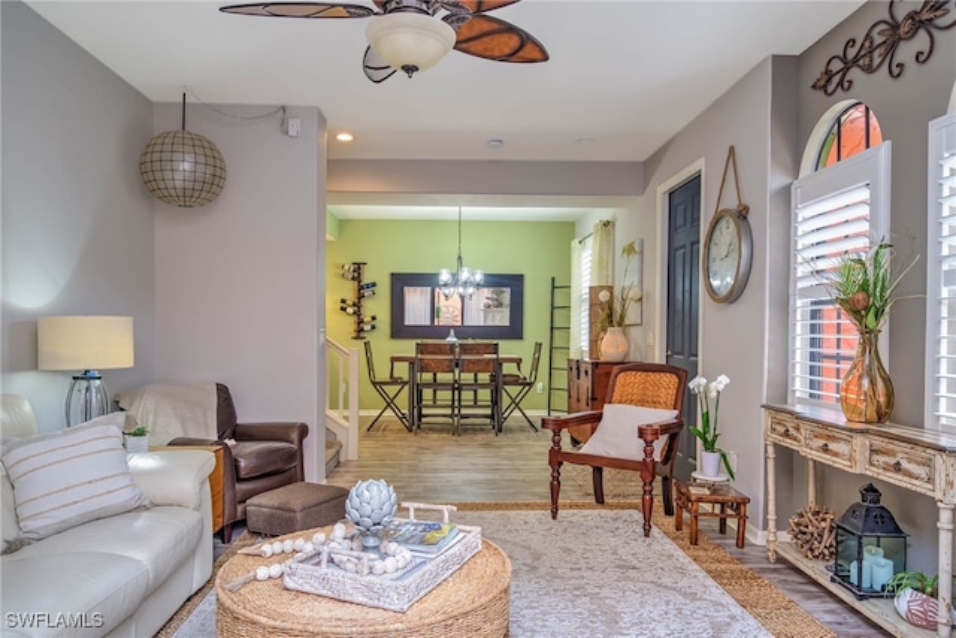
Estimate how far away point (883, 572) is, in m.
2.40
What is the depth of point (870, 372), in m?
2.48
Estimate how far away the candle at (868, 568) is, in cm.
242.0
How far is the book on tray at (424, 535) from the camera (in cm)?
204.5
